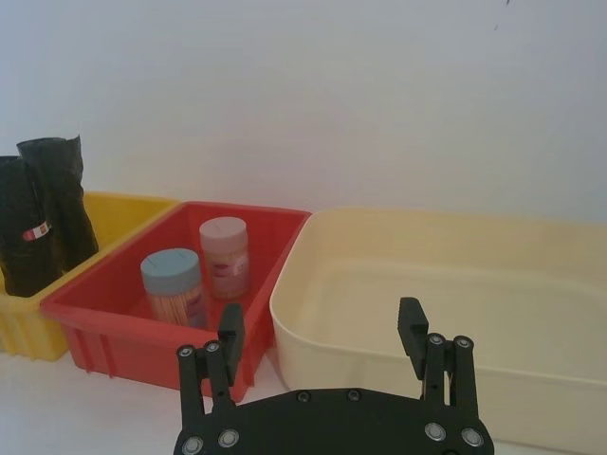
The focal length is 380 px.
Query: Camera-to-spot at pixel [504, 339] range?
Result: 36.2 centimeters.
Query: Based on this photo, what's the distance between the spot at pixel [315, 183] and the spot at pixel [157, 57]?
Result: 27.3 centimeters.
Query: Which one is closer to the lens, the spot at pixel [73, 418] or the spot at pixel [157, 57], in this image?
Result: The spot at pixel [73, 418].
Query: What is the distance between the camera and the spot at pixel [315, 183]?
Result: 53.0 centimeters.
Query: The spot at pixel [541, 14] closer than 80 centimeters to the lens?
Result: Yes.
